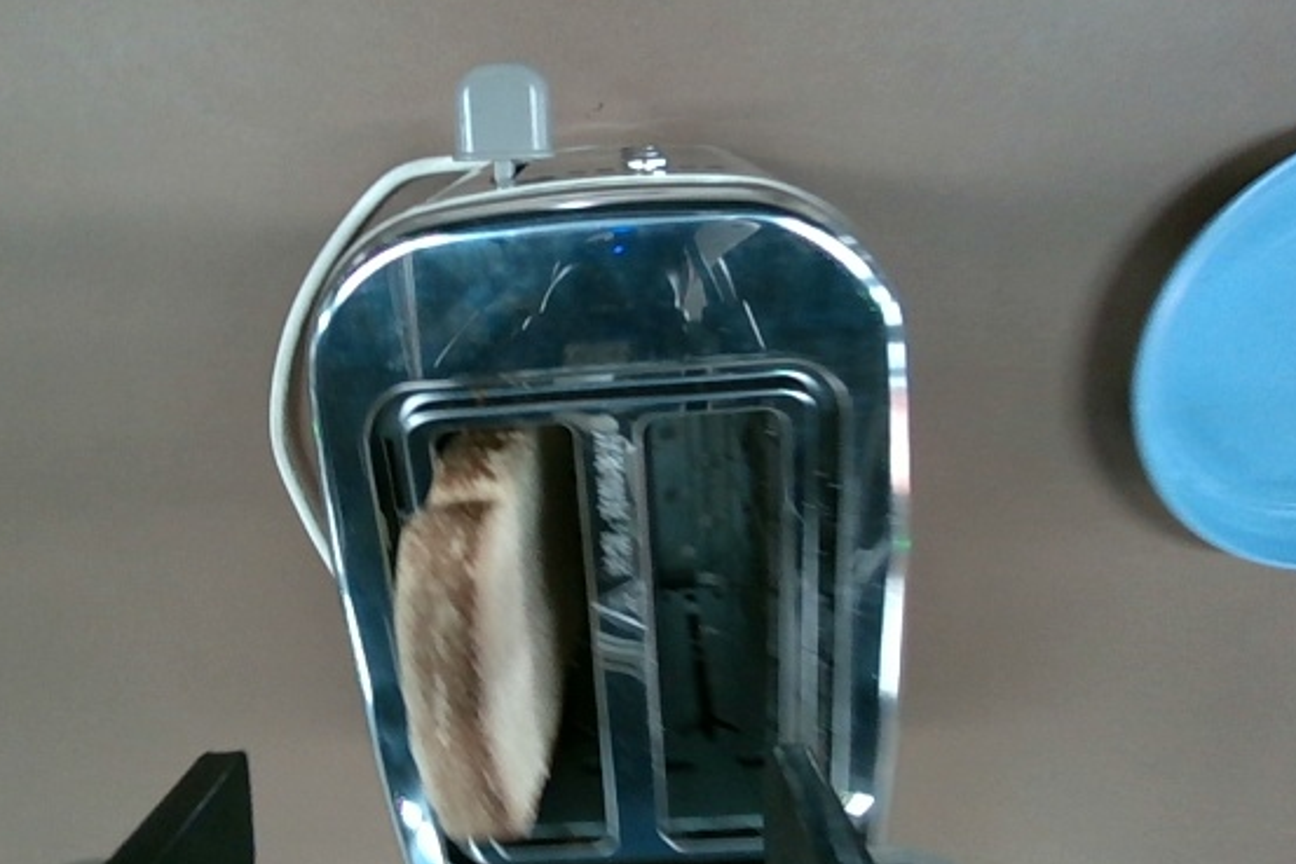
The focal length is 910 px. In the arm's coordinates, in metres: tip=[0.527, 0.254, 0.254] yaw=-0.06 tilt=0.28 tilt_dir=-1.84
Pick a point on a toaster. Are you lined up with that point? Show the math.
Toaster: at (669, 307)
Spot straight below the gripper: (546, 558)
Error right in the picture ≈ 0.030 m
Error up in the picture ≈ 0.066 m
Picture right, in the arm's axes = (cos(yaw), sin(yaw)) = (cos(-0.06), sin(-0.06)) = (0.998, -0.060)
Picture up, in the arm's axes = (-sin(yaw), cos(yaw)) = (0.060, 0.998)
Move = error right × picture right + error up × picture up = 0.030 × (0.998, -0.060) + 0.066 × (0.060, 0.998) = (0.034, 0.064) m
New position = tip + move = (0.527, 0.254) + (0.034, 0.064) = (0.561, 0.318) m
Distance to move = √(0.034² + 0.064²) = 0.072 m
Lined up (within 0.02 m)? 0.072 ≥ 0.02, so no
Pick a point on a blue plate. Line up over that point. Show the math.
Blue plate: at (1222, 401)
Spot straight below the gripper: (546, 558)
Error right in the picture ≈ 0.283 m
Error up in the picture ≈ -0.019 m (measured in the arm's xy plane; from this camera angle, the point appears above the landing spot)
Picture right, in the arm's axes = (cos(yaw), sin(yaw)) = (cos(-0.06), sin(-0.06)) = (0.998, -0.060)
Picture up, in the arm's axes = (-sin(yaw), cos(yaw)) = (0.060, 0.998)
Move = error right × picture right + error up × picture up = 0.283 × (0.998, -0.060) + (-0.019) × (0.060, 0.998) = (0.281, -0.036) m
New position = tip + move = (0.527, 0.254) + (0.281, -0.036) = (0.808, 0.218) m
Distance to move = √(0.281² + (-0.036)²) = 0.283 m
Lined up to begin with (within 0.02 m)? 0.283 ≥ 0.02, so no
